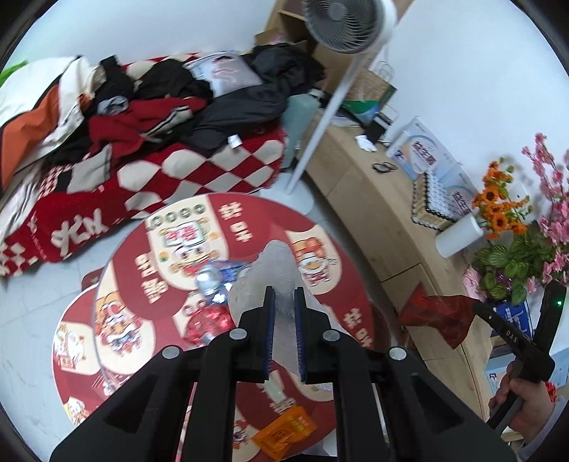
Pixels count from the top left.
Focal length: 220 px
Q: Looking at this photo, would you say the surface at (149,296) is nearer to the camera than the surface at (221,248)?
Options: Yes | No
A: Yes
Q: What's the range from the camera to the surface at (205,69)?
Options: 39.7 centimeters | 62.9 centimeters
A: 62.9 centimeters
Q: I need to know which is nearer the camera, the surface at (345,119) or the surface at (316,192).
Options: the surface at (345,119) | the surface at (316,192)
A: the surface at (345,119)
Q: Tell me the distance from the camera to the surface at (209,312).
Options: 32.8 centimeters | 21.0 centimeters | 51.1 centimeters
A: 32.8 centimeters
Q: How far off is the surface at (264,374) from whoever took this picture?
Options: 6.1 centimeters | 11.0 centimeters
A: 6.1 centimeters
Q: Between the surface at (149,296) and the surface at (316,192), what's the distance?
Options: 191.5 centimeters | 103.1 centimeters | 29.9 centimeters | 55.5 centimeters
A: 103.1 centimeters
